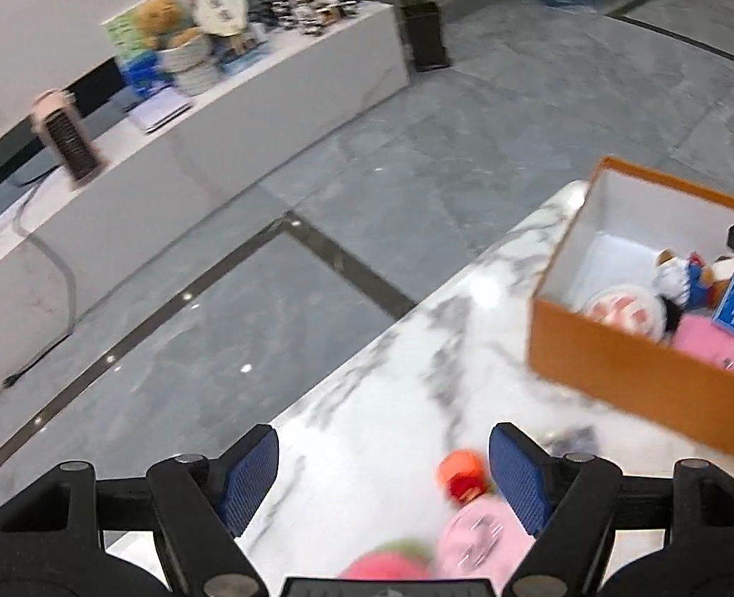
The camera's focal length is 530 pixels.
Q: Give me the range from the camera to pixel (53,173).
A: 1.22 meters
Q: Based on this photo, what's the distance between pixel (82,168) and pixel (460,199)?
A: 0.88 meters
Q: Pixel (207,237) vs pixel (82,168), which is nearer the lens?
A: pixel (82,168)
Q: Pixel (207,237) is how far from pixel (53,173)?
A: 0.48 meters
